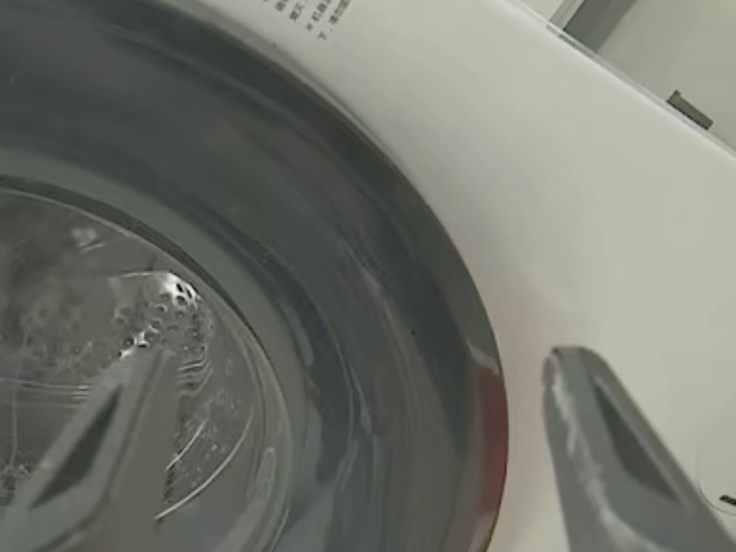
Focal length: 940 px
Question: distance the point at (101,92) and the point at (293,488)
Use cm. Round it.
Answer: 22 cm

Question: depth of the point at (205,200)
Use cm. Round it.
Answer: 38 cm

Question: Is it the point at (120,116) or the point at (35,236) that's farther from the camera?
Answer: The point at (35,236)

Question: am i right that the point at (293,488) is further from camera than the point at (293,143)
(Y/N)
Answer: Y

